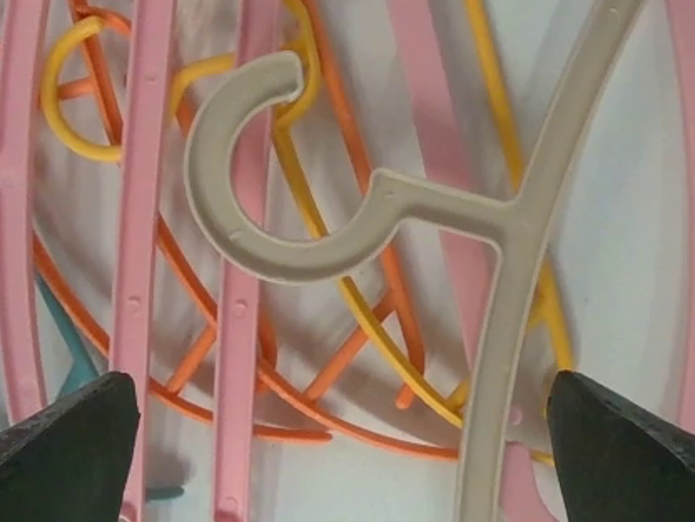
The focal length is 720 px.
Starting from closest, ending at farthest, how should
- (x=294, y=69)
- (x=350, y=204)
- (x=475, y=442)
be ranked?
(x=294, y=69) < (x=475, y=442) < (x=350, y=204)

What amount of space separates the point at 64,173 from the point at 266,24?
119mm

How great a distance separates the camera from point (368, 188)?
10.45 inches

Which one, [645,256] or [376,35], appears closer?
[645,256]

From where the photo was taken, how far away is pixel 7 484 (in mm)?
91

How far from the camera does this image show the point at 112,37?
12.17 inches

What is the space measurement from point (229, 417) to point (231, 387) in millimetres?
13

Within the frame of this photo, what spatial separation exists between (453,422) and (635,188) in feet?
0.381

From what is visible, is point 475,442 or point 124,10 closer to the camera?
point 475,442

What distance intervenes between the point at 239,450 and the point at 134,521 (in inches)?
2.35

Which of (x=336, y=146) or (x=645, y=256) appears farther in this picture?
(x=336, y=146)

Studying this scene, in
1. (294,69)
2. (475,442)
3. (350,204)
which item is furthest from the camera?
(350,204)

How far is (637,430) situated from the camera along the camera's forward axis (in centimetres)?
10.6

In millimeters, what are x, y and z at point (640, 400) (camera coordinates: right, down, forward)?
(116, 56, 282)

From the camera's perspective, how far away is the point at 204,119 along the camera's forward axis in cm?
25.1

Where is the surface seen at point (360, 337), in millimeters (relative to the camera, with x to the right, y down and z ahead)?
(5, 31, 291)

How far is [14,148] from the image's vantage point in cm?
29.3

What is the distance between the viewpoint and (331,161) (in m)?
0.303

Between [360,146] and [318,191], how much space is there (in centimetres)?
2.6

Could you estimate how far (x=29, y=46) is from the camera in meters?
0.289

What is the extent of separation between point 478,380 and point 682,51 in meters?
0.148

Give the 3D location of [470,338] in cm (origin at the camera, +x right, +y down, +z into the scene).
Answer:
(4.9, 3.1, 28.5)

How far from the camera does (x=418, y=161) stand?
29.8cm
